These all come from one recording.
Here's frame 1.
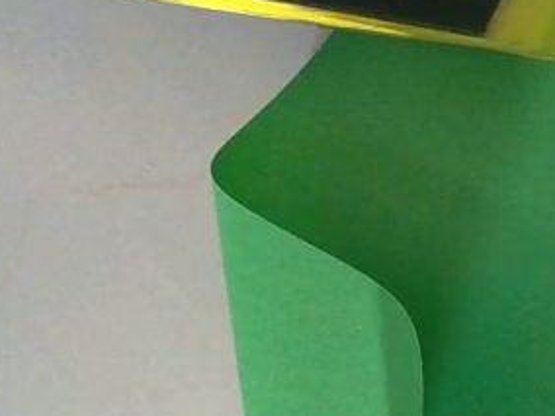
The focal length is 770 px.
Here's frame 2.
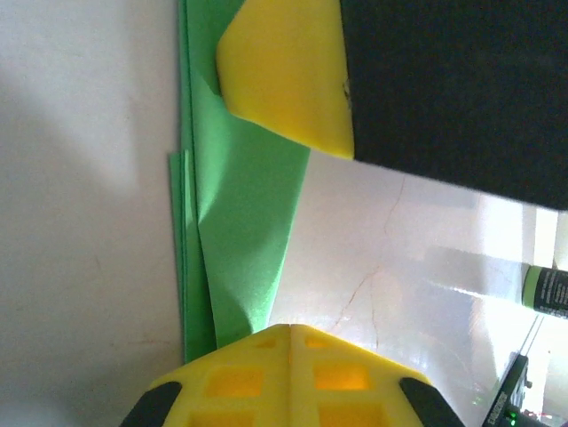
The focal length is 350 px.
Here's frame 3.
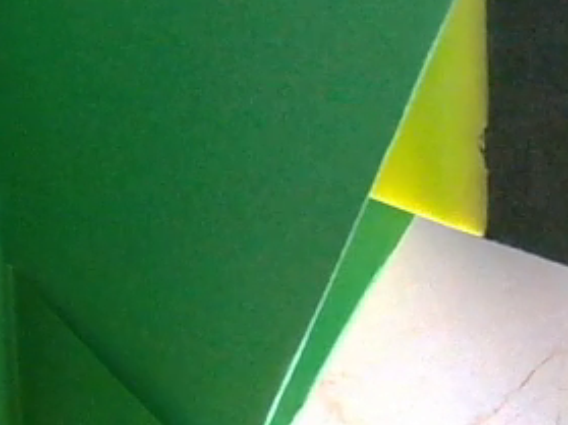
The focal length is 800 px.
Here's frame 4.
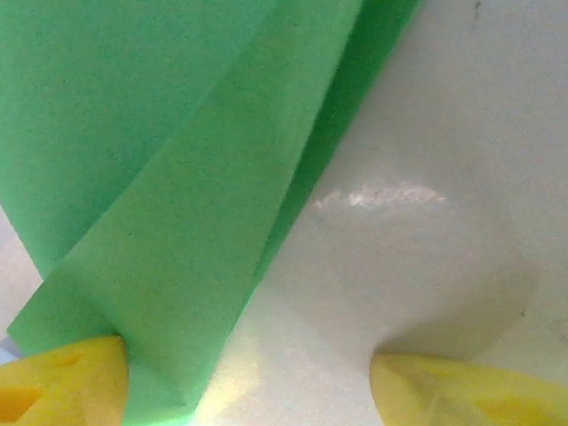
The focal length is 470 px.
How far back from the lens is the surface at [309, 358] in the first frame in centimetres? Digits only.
13.0
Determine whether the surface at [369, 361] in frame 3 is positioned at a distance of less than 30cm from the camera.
Yes.
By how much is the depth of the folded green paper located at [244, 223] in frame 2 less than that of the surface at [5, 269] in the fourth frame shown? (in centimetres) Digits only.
4.0
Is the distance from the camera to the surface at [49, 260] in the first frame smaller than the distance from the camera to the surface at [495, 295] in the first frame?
No.
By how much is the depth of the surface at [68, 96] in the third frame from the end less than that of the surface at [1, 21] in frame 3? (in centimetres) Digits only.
2.8
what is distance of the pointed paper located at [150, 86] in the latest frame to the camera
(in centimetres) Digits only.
6.8
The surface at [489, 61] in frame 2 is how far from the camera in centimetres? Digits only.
4.6
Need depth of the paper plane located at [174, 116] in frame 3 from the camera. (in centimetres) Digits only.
8.0
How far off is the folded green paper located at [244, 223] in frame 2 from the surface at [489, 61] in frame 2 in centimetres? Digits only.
5.9
